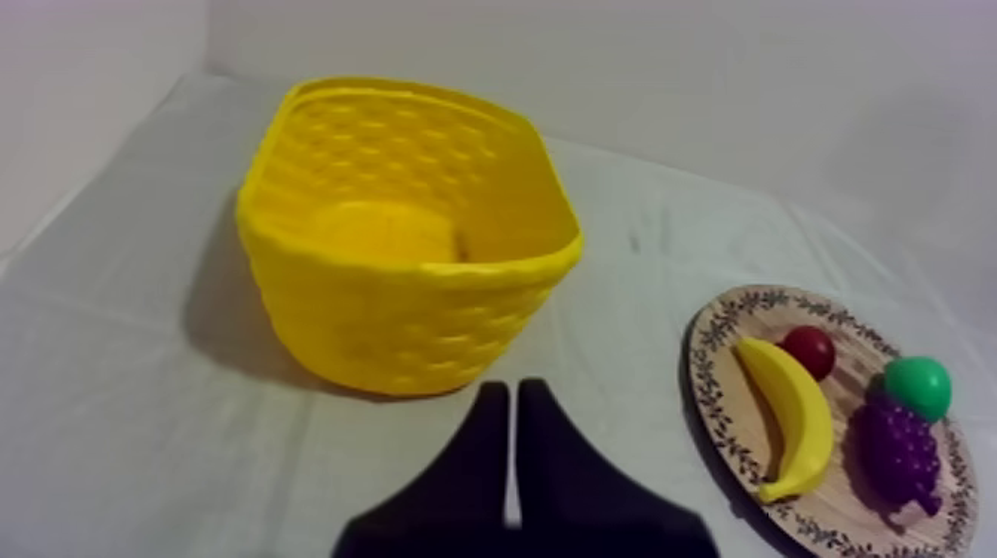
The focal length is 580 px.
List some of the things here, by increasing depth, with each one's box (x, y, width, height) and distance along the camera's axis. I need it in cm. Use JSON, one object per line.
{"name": "purple toy grapes", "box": [858, 393, 83, 123], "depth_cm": 33.0}
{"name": "round patterned plate", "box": [687, 286, 291, 272], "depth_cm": 33.1}
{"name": "yellow toy banana", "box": [736, 338, 98, 165], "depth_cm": 36.5}
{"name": "green ball", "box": [884, 356, 67, 67], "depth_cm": 39.1}
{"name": "red ball", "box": [780, 326, 55, 55], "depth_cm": 41.2}
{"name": "yellow basket", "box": [236, 79, 346, 316], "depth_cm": 45.9}

